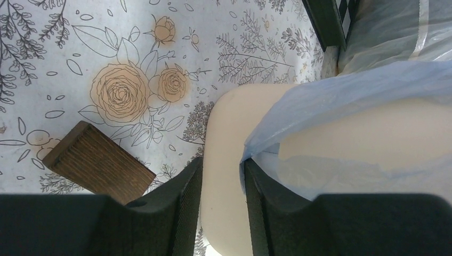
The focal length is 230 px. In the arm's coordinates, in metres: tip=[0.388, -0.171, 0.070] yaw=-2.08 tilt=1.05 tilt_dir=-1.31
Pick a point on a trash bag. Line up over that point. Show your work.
Trash bag: at (410, 84)
Spot straight below the gripper: (167, 143)
Offset right in the image ≈ 0.043 m
Offset up in the image ≈ 0.049 m
Image right, in the arm's axes = (cos(yaw), sin(yaw)) = (cos(-2.08), sin(-2.08)) = (-0.487, -0.873)
Image up, in the arm's axes = (-sin(yaw), cos(yaw)) = (0.873, -0.487)
Move = offset right × image right + offset up × image up = 0.043 × (-0.487, -0.873) + 0.049 × (0.873, -0.487) = (0.022, -0.061) m
New position = tip + move = (0.388, -0.171) + (0.022, -0.061) = (0.410, -0.232) m
Distance to move = √(0.022² + (-0.061)²) = 0.065 m
Lined up already (within 0.02 m)? 0.065 ≥ 0.02, so no
